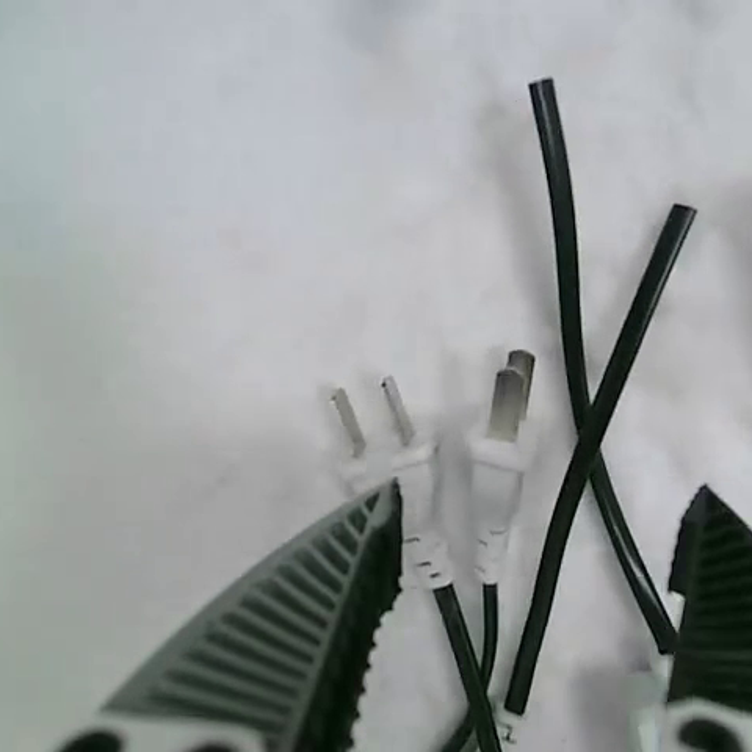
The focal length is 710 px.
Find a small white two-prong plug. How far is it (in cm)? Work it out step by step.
Location: (502, 445)
Edge pixels: (472, 466), (528, 466)
Apparent size = 528 - 472 = 56 px
Physical size: about 1.3 cm
Distance from the camera = focal length * physical size / apparent size = 710 * 1.3 / 56 = 16.5 cm
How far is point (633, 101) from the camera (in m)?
0.148
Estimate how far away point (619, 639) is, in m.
0.175
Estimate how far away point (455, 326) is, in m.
0.165
